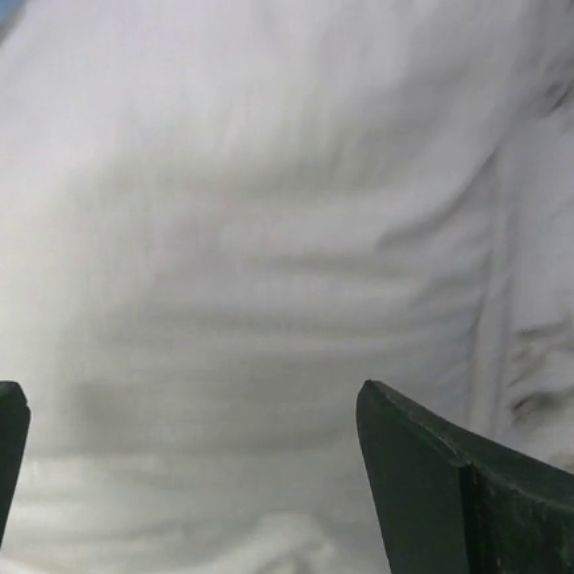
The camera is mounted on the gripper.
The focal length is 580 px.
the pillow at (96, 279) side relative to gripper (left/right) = left
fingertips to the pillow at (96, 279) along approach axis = 41 mm
